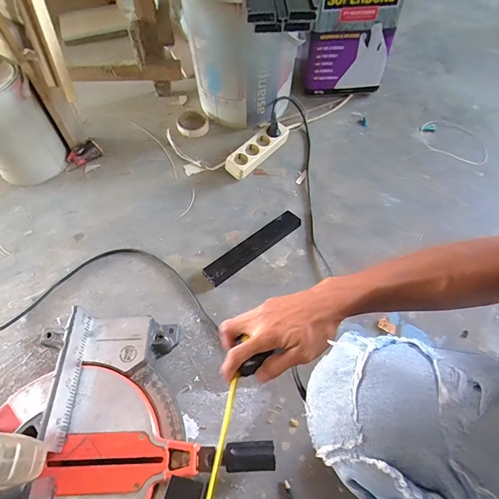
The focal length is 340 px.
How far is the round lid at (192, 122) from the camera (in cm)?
96.5
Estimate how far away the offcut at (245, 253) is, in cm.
75.4
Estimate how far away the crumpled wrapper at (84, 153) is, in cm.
90.6
